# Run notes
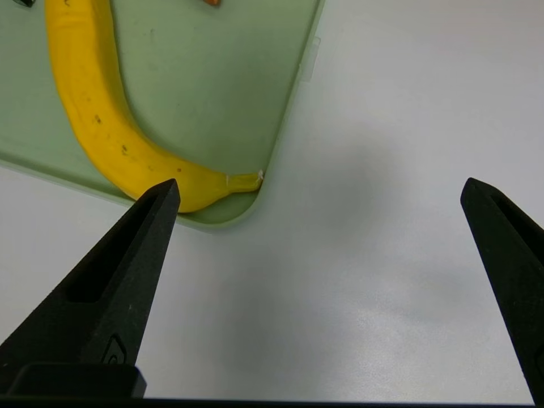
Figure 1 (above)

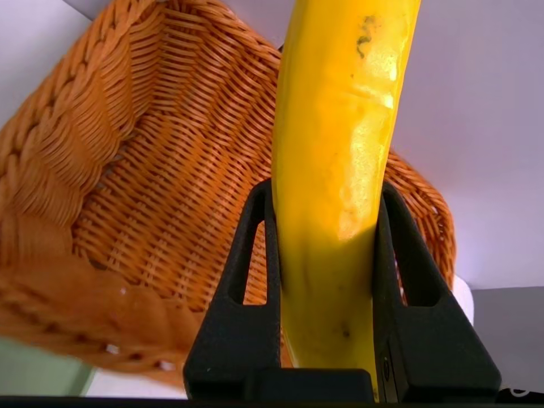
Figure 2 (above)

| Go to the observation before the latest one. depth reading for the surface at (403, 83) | 23.0 centimetres. |
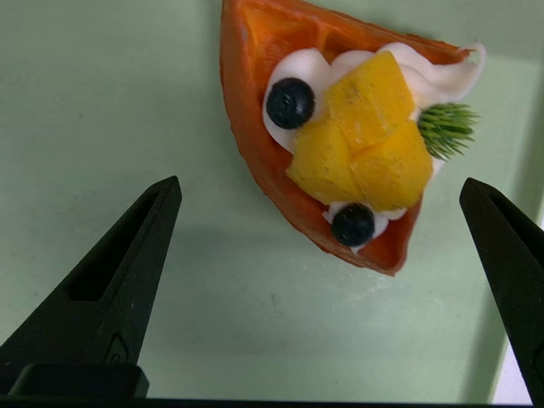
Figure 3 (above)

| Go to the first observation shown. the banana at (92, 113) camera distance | 20.9 centimetres. |
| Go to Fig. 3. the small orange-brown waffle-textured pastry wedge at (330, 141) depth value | 9.2 centimetres. |
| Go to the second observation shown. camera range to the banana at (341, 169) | 8.9 centimetres. |
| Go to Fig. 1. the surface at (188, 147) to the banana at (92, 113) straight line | 5.8 centimetres. |
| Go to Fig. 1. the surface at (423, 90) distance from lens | 22.9 centimetres. |
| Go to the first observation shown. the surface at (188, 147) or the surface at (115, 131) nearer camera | The surface at (115, 131). |
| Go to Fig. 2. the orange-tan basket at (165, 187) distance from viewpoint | 25.6 centimetres. |
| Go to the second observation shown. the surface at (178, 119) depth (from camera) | 26.8 centimetres. |
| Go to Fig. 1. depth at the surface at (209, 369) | 23.0 centimetres. |
